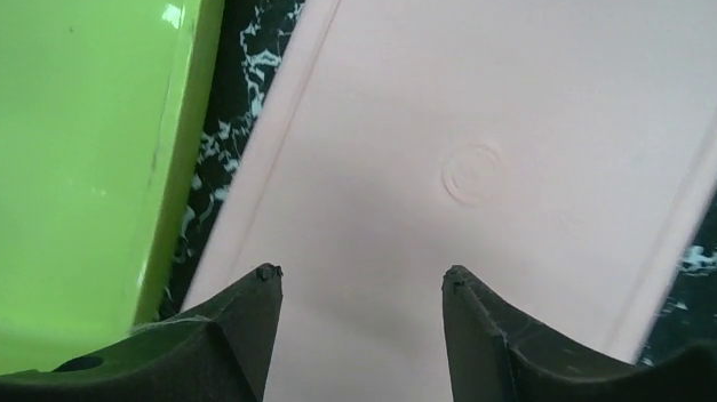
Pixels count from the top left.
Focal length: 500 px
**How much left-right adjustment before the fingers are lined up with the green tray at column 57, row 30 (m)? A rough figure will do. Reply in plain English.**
Just about 0.19 metres to the left.

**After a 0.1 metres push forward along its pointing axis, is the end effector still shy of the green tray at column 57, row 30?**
yes

